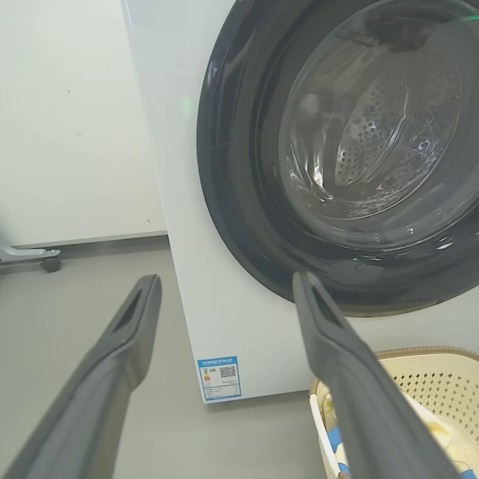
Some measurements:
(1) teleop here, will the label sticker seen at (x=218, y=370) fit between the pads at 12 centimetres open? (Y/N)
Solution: Y
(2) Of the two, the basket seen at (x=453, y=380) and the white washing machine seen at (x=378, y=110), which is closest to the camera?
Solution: the white washing machine
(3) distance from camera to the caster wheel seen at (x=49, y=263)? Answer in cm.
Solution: Looks like 117.1 centimetres.
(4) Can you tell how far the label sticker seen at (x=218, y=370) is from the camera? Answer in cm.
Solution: 58.0 centimetres from the camera.
